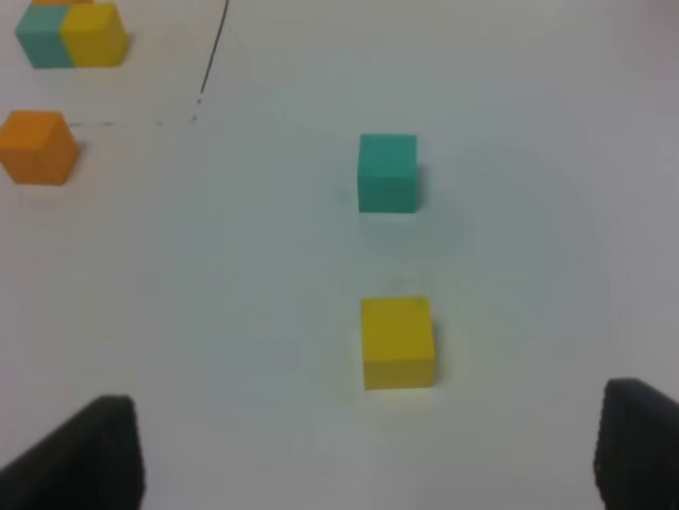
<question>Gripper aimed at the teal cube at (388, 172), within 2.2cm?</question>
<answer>no</answer>
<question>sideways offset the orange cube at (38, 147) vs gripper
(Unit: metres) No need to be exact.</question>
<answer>left: 0.21m</answer>
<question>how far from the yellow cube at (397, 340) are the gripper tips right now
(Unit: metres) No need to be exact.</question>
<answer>0.24m</answer>
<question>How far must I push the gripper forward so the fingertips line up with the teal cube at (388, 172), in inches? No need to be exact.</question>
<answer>13in</answer>
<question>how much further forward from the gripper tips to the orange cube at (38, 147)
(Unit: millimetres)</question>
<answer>354mm</answer>
